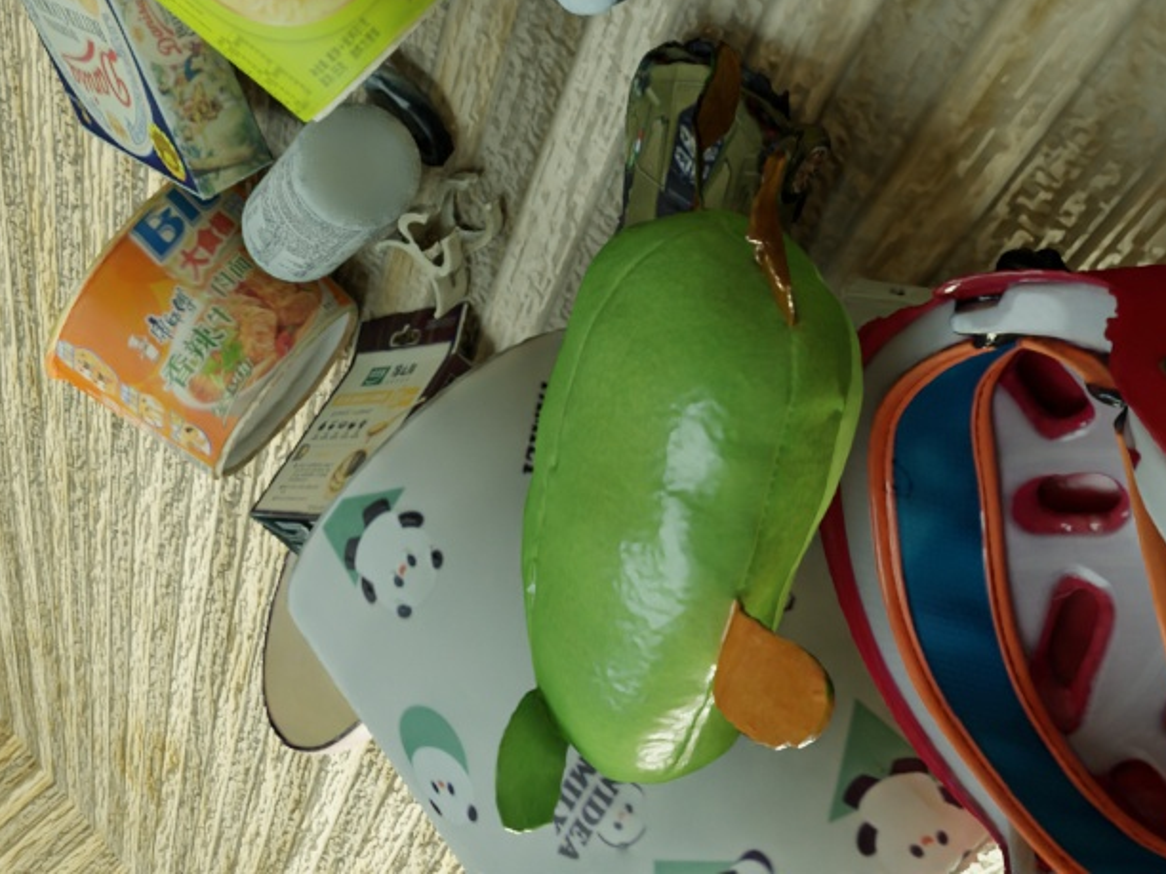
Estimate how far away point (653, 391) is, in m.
0.50
